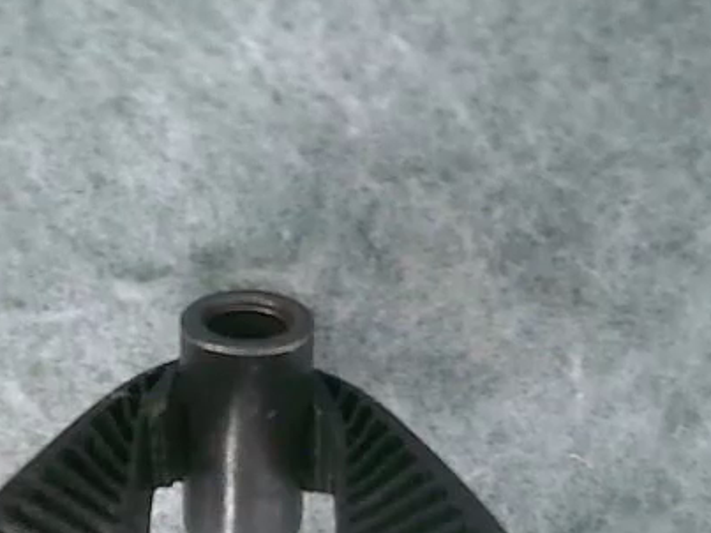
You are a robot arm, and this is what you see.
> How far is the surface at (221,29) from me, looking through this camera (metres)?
Approximately 0.120 m.
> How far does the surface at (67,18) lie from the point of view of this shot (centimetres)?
Approximately 11.8 cm.
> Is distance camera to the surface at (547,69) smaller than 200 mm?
Yes.
